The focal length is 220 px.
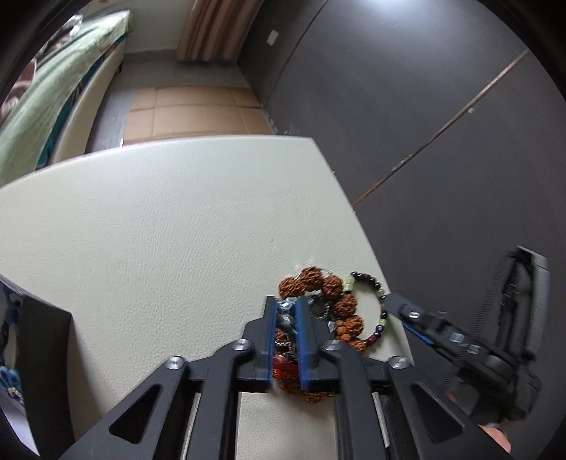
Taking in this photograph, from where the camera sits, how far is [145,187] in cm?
14.9

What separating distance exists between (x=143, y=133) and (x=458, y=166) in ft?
3.41

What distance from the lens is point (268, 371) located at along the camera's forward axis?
0.07 meters

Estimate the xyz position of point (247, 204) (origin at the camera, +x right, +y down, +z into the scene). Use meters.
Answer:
(-0.031, -0.035, 0.181)

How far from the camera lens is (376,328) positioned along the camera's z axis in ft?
0.58

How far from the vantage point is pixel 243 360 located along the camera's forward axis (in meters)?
0.07

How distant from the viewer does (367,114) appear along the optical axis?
51.9 cm

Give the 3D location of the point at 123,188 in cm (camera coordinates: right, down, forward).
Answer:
(-13.2, -4.7, 13.9)

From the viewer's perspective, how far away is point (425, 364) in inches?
19.07

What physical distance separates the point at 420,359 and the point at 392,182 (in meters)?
0.53

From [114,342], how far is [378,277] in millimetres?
234

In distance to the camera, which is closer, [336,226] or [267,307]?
[267,307]

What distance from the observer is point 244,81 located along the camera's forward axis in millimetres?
1066

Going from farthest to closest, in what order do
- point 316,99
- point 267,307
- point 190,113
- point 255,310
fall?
point 190,113
point 316,99
point 255,310
point 267,307

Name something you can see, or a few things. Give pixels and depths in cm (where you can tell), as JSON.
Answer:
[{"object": "dark wall", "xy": [424, 124], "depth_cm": 38.7}, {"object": "cream table", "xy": [176, 230], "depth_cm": 14.8}, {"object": "black jewelry box", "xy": [32, 360]}, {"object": "grey-blue bead strand", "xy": [284, 320]}, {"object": "bed", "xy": [46, 81]}, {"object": "red cord", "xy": [283, 370]}]

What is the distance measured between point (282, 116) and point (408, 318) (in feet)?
3.17

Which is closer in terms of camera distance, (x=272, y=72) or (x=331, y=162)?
(x=331, y=162)

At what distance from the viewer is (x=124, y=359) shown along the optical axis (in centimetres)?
9.8
